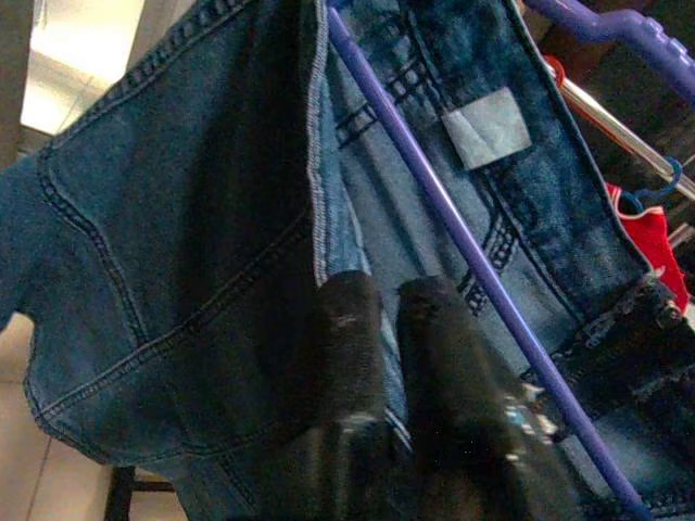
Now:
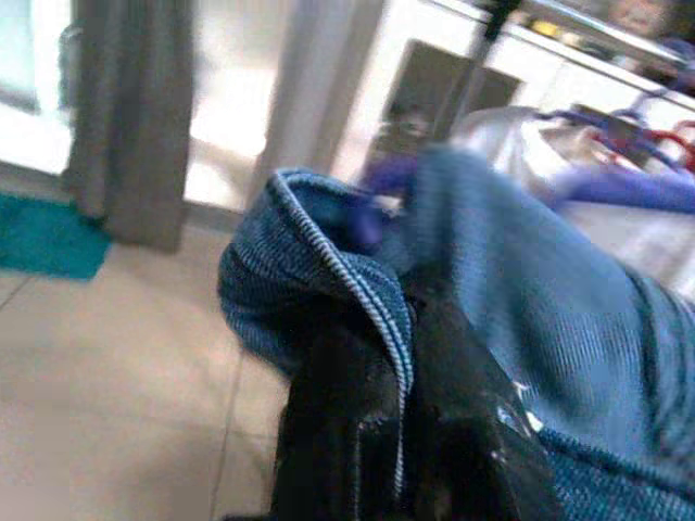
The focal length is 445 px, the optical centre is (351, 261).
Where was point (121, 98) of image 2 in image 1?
out of view
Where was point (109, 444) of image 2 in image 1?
out of view
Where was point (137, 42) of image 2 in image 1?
out of view
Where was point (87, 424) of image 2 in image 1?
out of view
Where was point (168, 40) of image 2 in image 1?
out of view
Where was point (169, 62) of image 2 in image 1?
out of view
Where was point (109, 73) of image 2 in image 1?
out of view
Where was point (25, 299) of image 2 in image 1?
out of view
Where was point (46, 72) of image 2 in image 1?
out of view
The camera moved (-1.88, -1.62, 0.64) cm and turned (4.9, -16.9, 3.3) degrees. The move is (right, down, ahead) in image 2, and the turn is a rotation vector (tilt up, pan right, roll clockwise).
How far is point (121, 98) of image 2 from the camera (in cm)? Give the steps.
In image 1: out of view, so can't triangulate
Depth by eye ≈ 97.5 cm
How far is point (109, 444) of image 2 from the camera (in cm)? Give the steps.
In image 1: out of view, so can't triangulate
Depth by eye ≈ 83.0 cm
